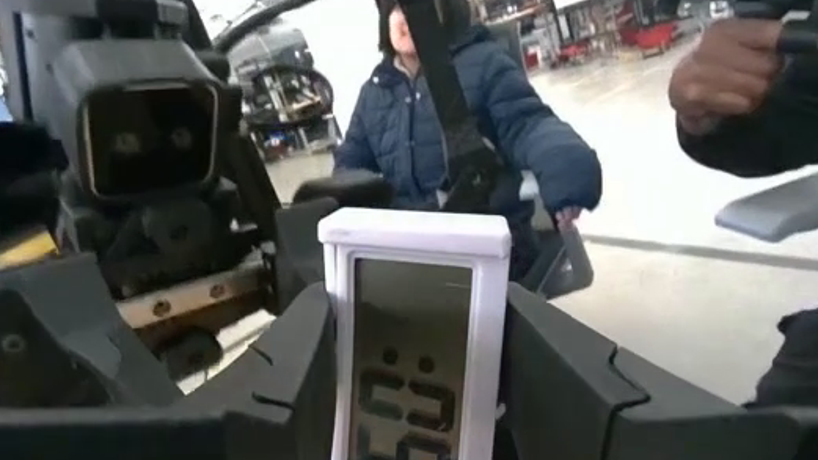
| the small white digital clock gripper-relative location | 0.3 centimetres to the left, then 1.7 centimetres up, then 1.6 centimetres back. |
